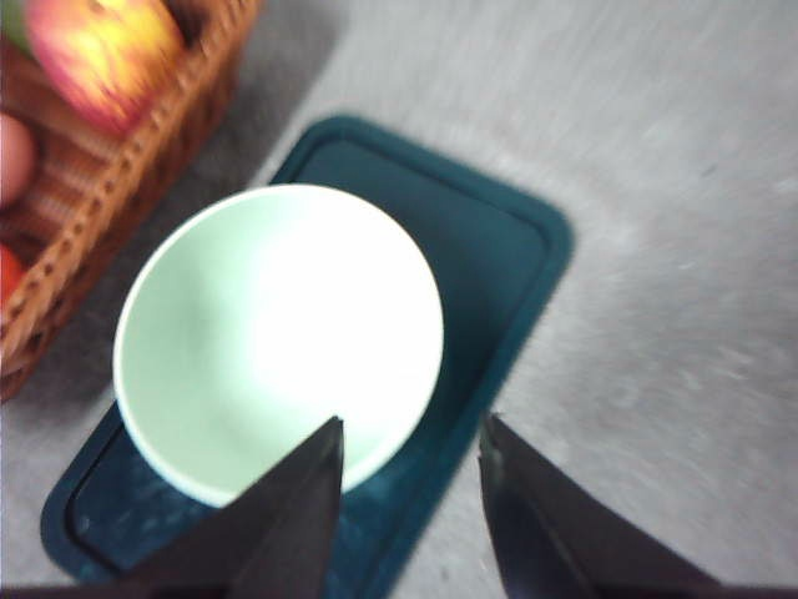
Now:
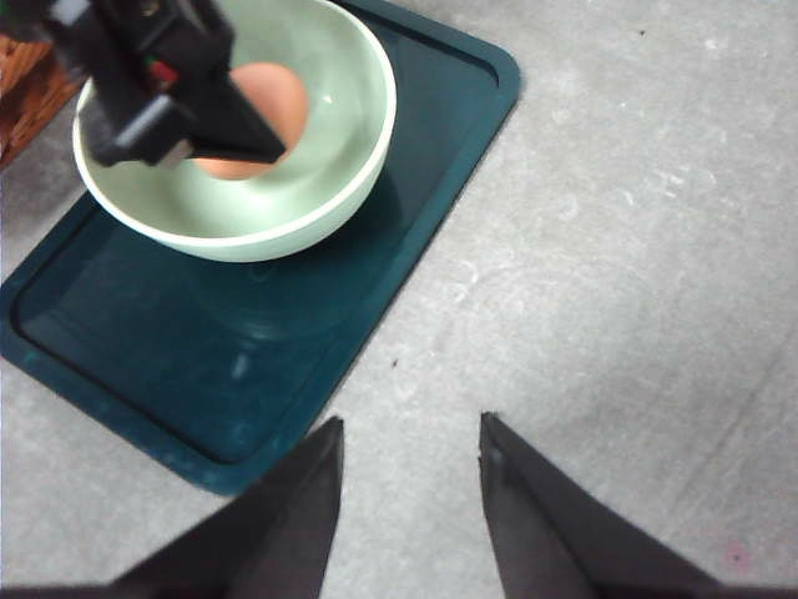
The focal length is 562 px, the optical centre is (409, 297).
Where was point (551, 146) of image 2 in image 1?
[608, 317]
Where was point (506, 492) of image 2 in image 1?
on the gripper
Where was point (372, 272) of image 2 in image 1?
[421, 470]
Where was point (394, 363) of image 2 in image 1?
[448, 576]
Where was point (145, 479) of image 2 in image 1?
out of view
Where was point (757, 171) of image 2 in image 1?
out of view
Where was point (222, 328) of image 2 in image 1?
hidden
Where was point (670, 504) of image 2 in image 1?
out of view
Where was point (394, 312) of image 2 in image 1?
[446, 516]
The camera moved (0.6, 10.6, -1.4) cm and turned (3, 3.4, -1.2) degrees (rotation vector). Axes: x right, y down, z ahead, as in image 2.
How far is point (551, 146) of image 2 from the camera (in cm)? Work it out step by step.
In image 1: (608, 317)
Lens distortion: small
With the camera's turn undone = (608, 317) rotated by (-3, -3.4, 1.2) degrees = (571, 350)
Shift in y = 350 - 146 = 204 px
Pixels from centre = 350 - 297 = 53 px
Depth = (focal length × move down - pixels from centre × move ahead) / shift = (562 × 10.6 - 53 × (-1.4)) / 204 = (5957.2 - (-74.2)) / 204 = 6031.4 / 204 = 29.6 cm
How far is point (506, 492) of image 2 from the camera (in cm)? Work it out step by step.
In image 1: it moves with the camera, so can't triangulate
Estimated depth ≈ 9.7 cm
